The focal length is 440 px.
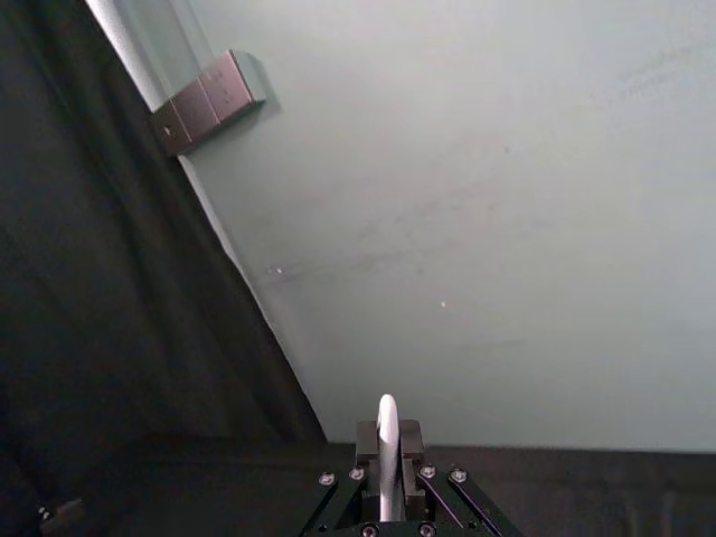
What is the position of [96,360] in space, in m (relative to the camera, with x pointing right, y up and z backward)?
(-0.498, -0.176, -0.835)

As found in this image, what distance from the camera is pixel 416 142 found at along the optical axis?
2.213 feet

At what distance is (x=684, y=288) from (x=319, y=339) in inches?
25.36

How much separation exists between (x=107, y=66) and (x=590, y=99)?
855mm

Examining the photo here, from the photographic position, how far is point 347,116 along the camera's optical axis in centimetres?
71.0

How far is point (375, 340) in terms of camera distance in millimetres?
872

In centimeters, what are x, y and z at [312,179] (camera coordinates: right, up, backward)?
(-8.0, 16.0, -79.1)

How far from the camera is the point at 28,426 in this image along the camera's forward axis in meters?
0.759

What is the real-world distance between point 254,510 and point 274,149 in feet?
1.906

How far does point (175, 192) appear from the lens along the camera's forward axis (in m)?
0.894

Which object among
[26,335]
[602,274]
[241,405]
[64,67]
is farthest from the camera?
[241,405]

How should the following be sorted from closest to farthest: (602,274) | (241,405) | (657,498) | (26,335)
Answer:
1. (657,498)
2. (602,274)
3. (26,335)
4. (241,405)

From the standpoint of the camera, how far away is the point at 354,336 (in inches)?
35.13

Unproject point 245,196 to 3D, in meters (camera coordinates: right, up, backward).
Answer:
(-0.224, 0.146, -0.883)

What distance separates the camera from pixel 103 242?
84.1cm

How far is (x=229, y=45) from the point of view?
758 mm

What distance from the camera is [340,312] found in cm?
88.4

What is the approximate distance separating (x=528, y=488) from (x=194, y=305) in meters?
0.749

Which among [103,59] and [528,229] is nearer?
[528,229]

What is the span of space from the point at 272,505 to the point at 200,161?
0.674 metres

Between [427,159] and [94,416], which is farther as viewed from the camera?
[94,416]

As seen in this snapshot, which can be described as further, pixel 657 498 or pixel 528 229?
pixel 528 229

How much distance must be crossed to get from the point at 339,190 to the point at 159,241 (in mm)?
399
